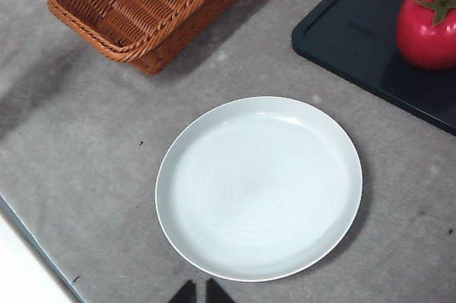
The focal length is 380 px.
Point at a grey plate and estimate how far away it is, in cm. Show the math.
Location: (260, 185)
Endpoints: (155, 188), (362, 188)
Span in the image = 362 - 155 = 207 px
Physical span ≈ 18.5 cm
Distance from the camera = focal length · physical span / span in the image = 380 · 18.5 / 207 = 34.0 cm
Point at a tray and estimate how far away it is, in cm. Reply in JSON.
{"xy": [361, 42], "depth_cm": 39.0}
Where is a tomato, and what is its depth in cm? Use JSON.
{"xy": [429, 32], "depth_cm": 31.7}
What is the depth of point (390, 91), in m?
0.359
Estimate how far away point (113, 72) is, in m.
0.474
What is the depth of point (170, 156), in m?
0.382
